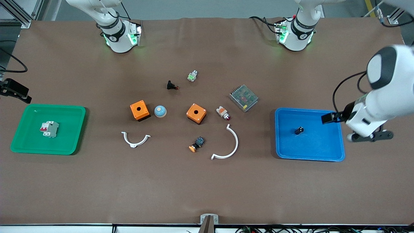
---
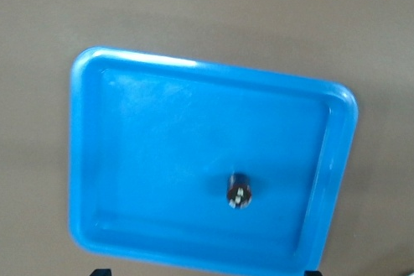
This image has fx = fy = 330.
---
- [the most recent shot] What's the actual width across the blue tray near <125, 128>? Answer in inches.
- 13.1 in
